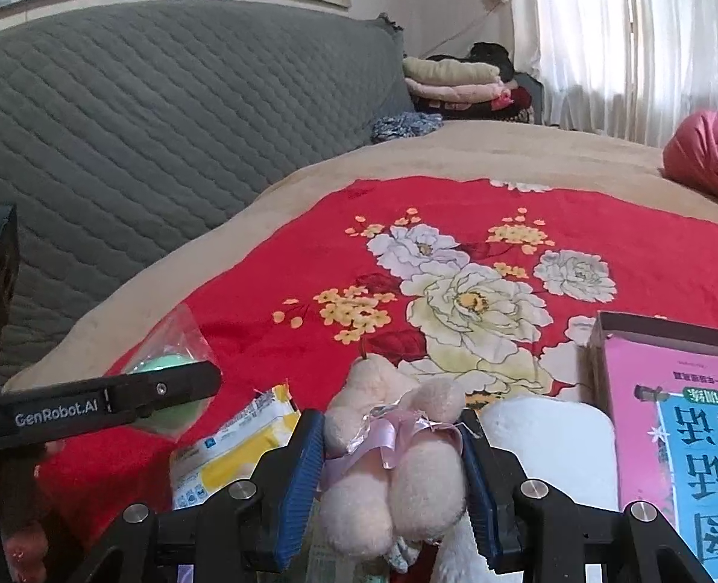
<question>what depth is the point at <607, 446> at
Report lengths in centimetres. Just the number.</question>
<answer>14.8</answer>
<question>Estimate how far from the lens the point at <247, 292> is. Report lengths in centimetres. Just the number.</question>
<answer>43.7</answer>
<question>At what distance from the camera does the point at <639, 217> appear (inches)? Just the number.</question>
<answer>20.0</answer>
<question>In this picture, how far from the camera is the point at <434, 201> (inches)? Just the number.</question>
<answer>24.8</answer>
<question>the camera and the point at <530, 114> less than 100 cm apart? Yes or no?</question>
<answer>no</answer>
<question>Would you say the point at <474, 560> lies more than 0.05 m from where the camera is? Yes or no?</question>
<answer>yes</answer>
